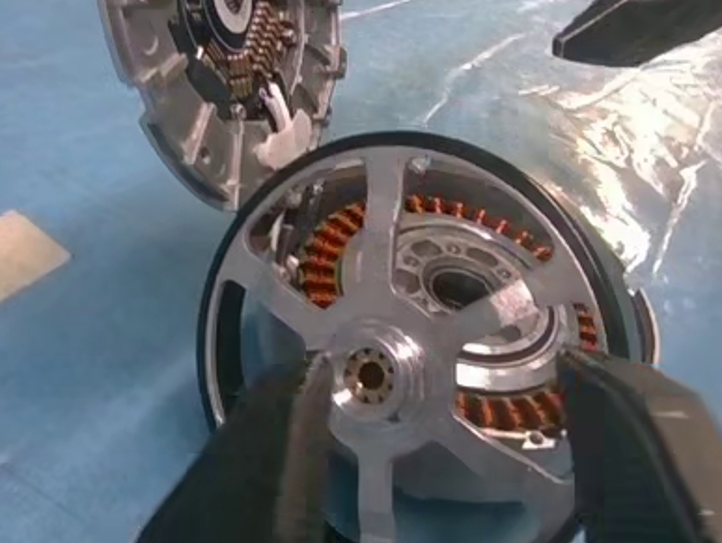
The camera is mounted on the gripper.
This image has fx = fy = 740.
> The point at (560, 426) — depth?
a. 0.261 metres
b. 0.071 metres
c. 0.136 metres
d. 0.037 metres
c
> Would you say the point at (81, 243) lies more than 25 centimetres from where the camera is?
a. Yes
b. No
b
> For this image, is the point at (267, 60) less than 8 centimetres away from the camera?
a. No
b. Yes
a
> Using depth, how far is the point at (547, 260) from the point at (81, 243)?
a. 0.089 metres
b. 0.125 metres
b
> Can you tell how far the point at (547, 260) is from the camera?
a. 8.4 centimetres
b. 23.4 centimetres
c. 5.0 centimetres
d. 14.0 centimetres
d
